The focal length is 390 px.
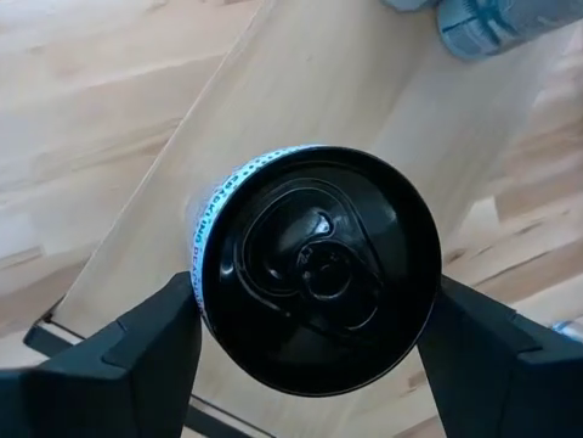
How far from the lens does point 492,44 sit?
0.25 meters

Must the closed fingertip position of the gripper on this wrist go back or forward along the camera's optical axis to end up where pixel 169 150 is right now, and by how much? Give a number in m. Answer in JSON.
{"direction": "forward", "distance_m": 0.114}

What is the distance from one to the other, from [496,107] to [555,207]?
28.1 cm

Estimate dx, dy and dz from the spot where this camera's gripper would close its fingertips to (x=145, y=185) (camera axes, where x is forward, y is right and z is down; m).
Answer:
(0.110, -0.086, -0.039)

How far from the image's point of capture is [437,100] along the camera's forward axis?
27.7 cm

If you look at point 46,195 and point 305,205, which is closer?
point 305,205

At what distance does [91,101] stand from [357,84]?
0.775 feet

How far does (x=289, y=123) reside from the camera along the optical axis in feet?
0.81

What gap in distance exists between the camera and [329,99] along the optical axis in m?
0.25

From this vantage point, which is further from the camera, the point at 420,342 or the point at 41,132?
the point at 41,132

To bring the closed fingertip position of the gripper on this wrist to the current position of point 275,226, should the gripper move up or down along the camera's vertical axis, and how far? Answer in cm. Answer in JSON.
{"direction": "up", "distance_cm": 1.8}

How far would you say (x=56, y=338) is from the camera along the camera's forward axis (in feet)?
0.61

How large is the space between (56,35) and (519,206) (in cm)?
52.0

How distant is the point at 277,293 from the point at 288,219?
16mm

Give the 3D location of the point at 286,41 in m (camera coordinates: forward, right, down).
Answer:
(0.242, -0.004, -0.109)

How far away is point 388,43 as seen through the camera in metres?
0.26

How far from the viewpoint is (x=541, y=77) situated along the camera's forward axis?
0.988 ft

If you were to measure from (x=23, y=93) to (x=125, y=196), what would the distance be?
12.2 centimetres

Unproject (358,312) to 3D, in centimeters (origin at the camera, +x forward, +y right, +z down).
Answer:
(8.9, 1.5, 2.1)

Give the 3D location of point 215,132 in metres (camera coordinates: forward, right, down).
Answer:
(0.231, -0.045, -0.051)

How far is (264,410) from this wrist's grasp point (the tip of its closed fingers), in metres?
0.17

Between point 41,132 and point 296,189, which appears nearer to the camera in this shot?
point 296,189

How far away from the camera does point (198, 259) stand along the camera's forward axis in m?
0.09

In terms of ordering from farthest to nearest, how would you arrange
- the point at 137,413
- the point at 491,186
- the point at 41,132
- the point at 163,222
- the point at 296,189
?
the point at 491,186, the point at 41,132, the point at 163,222, the point at 296,189, the point at 137,413

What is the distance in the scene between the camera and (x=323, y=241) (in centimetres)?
8.8

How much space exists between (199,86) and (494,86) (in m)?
0.25

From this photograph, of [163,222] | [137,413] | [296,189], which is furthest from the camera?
[163,222]
